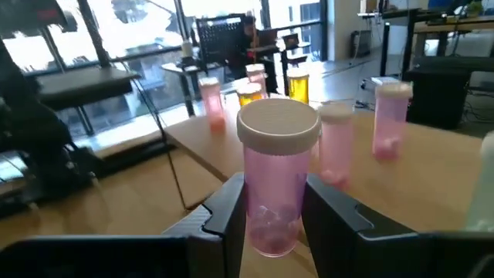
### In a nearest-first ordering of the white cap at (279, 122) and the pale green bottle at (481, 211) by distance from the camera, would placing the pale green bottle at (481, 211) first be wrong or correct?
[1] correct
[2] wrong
2

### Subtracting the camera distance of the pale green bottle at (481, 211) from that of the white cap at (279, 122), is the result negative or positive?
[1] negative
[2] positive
1

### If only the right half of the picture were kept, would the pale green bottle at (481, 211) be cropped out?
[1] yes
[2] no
2

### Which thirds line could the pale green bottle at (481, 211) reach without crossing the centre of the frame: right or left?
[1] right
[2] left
1

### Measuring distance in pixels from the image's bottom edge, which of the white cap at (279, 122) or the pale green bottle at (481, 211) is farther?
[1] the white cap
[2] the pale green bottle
1

